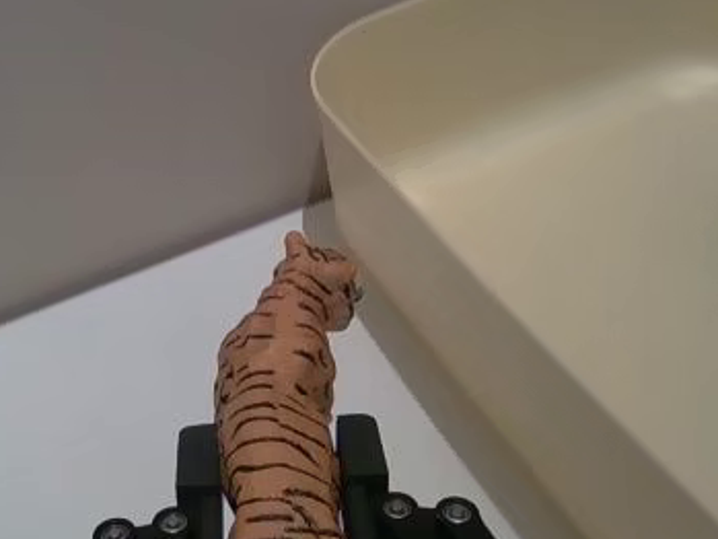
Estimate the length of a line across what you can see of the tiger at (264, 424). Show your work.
Actual size ≈ 2.4 cm
Edge pixels: (214, 423), (329, 426)
Size in pixels = √((329 − 214)² + (426 − 423)²) = 115 px
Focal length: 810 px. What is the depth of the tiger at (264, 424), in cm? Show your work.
Depth = focal length × actual size ÷ size in pixels = 810 × 2.4 ÷ 115 = 16.9 cm
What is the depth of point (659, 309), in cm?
30.3
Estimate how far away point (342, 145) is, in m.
0.285
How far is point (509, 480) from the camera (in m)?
0.266
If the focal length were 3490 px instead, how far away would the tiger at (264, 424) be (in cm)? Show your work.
Depth = focal length × actual size ÷ size in pixels = 3490 × 2.4 ÷ 115 = 72.8 cm
